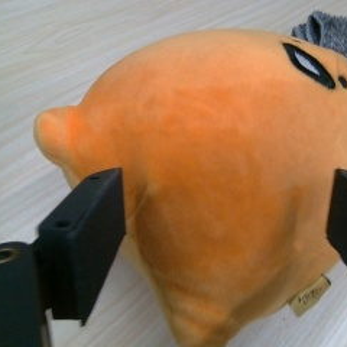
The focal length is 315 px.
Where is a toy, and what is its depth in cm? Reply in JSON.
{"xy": [233, 130], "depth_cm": 9.8}
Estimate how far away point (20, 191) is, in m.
0.189
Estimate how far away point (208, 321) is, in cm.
10.0
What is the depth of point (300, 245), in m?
0.106
